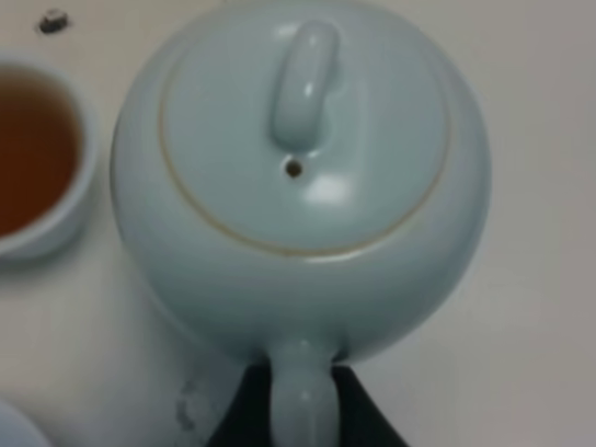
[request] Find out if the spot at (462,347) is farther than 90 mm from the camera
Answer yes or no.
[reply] Yes.
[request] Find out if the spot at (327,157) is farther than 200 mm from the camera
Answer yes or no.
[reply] No.
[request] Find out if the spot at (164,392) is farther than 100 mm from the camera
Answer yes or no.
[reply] Yes.
